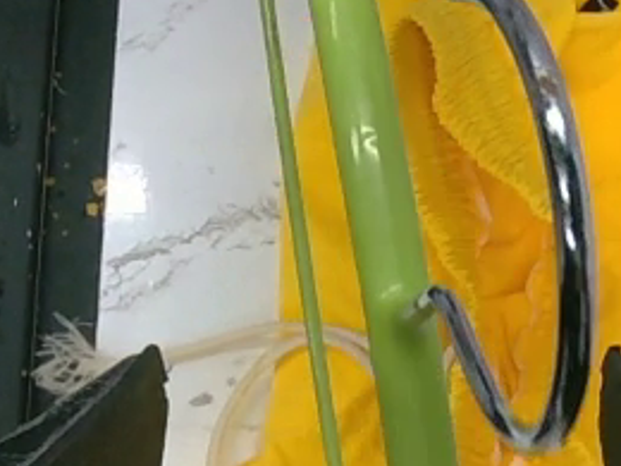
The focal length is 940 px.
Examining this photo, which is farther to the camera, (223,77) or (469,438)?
(223,77)

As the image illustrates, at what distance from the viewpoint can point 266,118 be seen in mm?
452

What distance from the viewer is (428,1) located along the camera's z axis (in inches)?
14.85

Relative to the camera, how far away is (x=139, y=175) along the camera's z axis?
43.6cm

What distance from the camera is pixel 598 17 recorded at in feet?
1.398

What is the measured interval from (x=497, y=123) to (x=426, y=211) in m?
0.052

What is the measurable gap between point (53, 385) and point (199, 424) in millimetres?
64

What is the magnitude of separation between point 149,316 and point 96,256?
0.037 meters

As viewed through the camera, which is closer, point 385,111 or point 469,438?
point 385,111

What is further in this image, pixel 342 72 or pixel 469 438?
pixel 469 438

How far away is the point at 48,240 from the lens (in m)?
0.429

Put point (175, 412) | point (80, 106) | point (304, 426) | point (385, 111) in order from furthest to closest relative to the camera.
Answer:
point (80, 106) → point (175, 412) → point (304, 426) → point (385, 111)

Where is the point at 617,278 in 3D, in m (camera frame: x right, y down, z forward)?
(0.141, 0.021, 0.417)

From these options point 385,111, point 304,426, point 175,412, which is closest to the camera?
point 385,111

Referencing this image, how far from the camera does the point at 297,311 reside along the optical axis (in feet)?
1.387

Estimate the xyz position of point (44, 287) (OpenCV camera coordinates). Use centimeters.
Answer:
(-11.6, 2.4, 42.3)

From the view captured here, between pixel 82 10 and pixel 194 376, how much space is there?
0.181 meters

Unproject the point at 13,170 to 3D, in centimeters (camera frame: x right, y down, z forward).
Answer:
(-13.1, -2.7, 42.8)

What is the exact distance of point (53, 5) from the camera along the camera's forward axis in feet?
1.467

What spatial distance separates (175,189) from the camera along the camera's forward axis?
43.8cm

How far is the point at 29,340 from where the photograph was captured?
0.414m

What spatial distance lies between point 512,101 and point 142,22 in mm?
179

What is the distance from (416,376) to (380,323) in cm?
1.0
